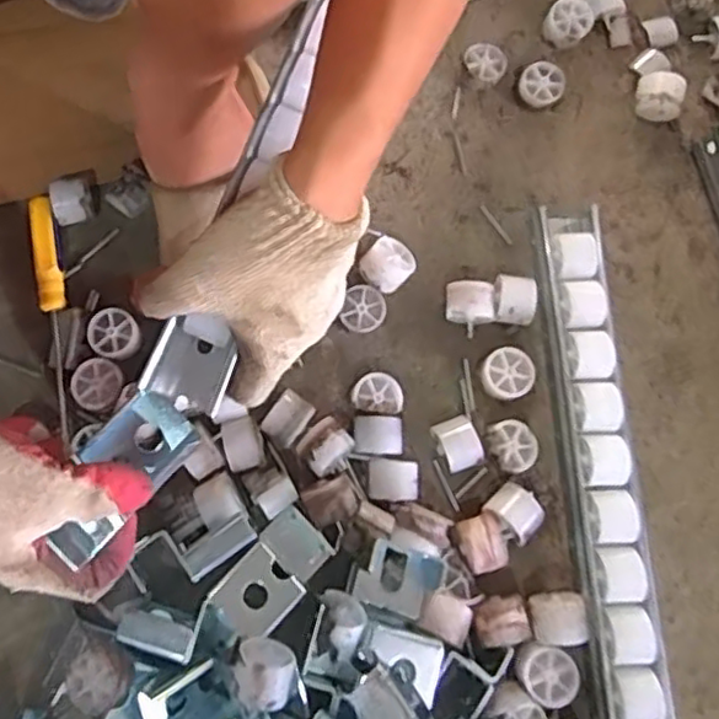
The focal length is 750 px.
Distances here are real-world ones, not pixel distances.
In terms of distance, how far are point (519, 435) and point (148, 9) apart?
0.371 metres

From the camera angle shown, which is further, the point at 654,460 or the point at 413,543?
the point at 654,460

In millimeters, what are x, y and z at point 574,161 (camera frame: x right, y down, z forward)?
(171, -164, 607)

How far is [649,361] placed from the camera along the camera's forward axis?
0.594 meters

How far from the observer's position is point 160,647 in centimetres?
49.3

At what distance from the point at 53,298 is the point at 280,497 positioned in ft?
0.714

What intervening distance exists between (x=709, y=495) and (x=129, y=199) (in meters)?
0.475

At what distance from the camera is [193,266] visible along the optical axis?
14.05 inches

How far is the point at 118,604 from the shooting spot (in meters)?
0.501

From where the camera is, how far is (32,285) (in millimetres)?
547

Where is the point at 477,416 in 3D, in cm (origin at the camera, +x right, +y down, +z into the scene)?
(8.2, 3.5, 56.7)

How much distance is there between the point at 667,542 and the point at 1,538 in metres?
0.448

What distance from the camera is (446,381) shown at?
0.576 metres

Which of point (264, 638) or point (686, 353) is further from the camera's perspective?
point (686, 353)

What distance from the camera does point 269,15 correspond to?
0.318 m

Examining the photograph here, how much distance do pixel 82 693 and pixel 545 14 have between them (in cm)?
60.5

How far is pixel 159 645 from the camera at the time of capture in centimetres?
49.4

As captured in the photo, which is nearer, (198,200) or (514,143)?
(198,200)

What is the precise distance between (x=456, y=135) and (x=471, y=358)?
181 millimetres

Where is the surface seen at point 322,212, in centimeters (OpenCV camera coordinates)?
(-1.8, -7.0, 33.9)

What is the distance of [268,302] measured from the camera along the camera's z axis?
1.196ft
